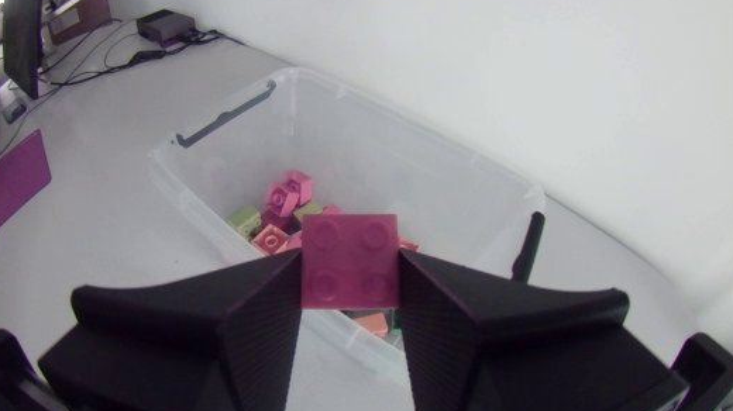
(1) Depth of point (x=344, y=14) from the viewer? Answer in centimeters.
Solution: about 52 centimeters
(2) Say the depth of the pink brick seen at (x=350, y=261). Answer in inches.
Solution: about 4 inches
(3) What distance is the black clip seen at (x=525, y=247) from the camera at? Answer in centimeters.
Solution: about 19 centimeters
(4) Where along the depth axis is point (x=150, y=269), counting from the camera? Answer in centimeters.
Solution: about 32 centimeters
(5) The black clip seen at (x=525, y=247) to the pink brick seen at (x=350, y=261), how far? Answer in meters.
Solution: about 0.15 meters
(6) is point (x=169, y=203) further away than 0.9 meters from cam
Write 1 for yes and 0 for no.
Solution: 0
